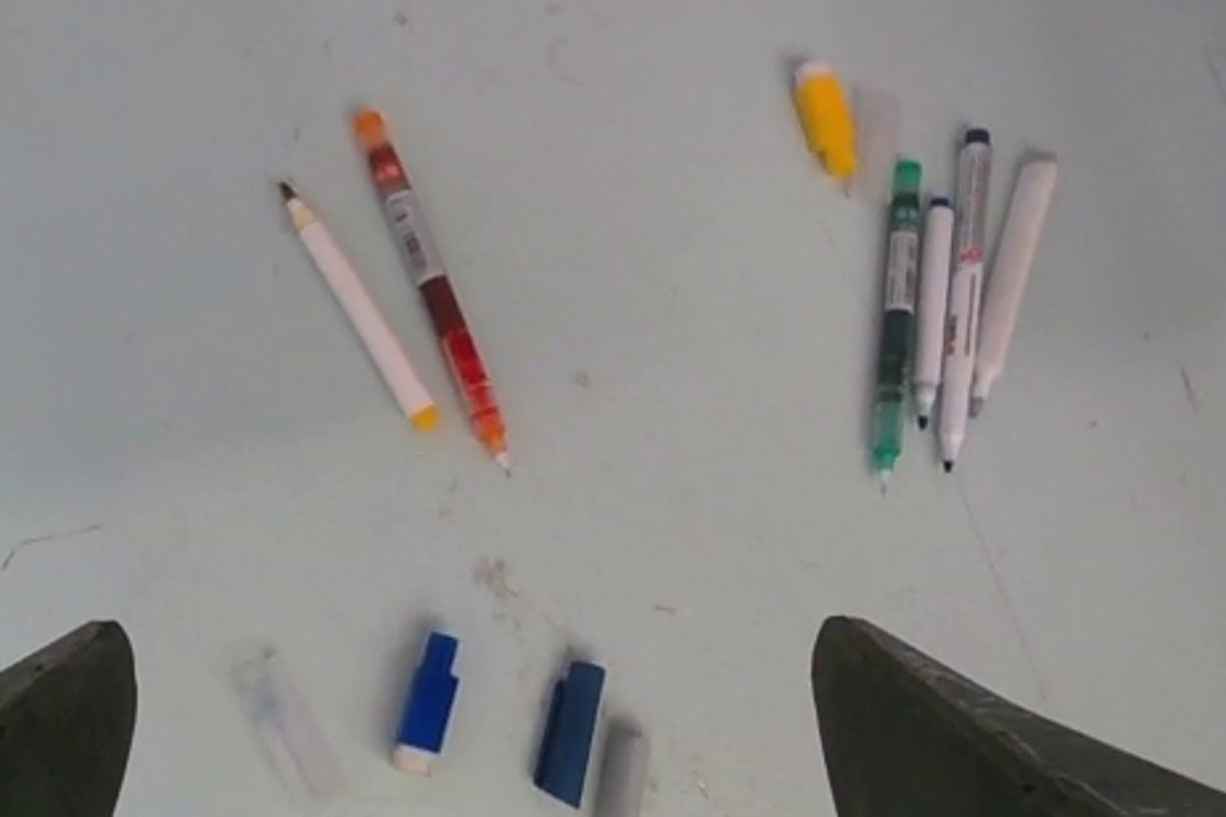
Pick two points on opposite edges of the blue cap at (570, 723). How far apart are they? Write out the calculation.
Actual span ≈ 4.0 cm
Edges: (556, 796), (583, 661)
Span in the image = sqrt((583 - 556)^2 + (796 - 661)^2) = 138 px
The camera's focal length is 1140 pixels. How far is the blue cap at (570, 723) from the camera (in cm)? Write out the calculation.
Distance from the camera = focal length * actual span / span in the image = 1140 * 4.0 / 138 = 33.0 cm
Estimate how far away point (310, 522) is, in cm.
33.4
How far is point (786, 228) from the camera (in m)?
0.394
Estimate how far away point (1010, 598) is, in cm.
38.7
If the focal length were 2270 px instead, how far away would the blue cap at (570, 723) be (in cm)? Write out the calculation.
Distance from the camera = focal length * actual span / span in the image = 2270 * 4.0 / 138 = 65.8 cm
